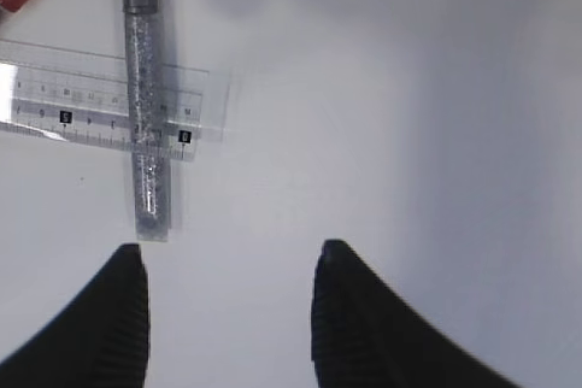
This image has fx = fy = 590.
sideways move to the ruler @ x=27, y=95:
Left 79 mm.
fingers to the ruler @ x=27, y=95 forward along the approach axis:
130 mm.
